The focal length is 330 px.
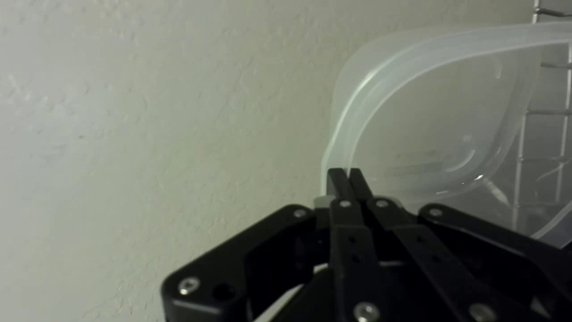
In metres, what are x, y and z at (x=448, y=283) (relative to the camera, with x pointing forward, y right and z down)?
(0.078, 0.038, 0.029)

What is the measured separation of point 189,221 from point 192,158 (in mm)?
60

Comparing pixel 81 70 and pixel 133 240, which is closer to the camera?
pixel 81 70

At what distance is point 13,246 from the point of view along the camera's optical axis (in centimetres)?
27.1

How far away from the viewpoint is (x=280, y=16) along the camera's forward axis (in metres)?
0.323

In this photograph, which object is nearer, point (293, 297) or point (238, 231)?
point (293, 297)

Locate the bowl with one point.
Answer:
(428, 116)

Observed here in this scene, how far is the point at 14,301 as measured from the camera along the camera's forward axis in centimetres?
27.6

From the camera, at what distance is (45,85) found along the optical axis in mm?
265

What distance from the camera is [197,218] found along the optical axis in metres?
0.318

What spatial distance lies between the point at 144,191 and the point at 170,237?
5.0 centimetres

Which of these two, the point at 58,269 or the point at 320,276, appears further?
the point at 58,269

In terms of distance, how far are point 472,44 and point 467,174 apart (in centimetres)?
12.7

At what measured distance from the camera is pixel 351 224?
0.111 metres

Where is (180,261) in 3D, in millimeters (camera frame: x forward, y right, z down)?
(317, -104, 97)

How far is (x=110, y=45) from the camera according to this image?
278 mm

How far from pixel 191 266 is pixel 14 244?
0.885 ft

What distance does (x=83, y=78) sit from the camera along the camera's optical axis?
27.3cm
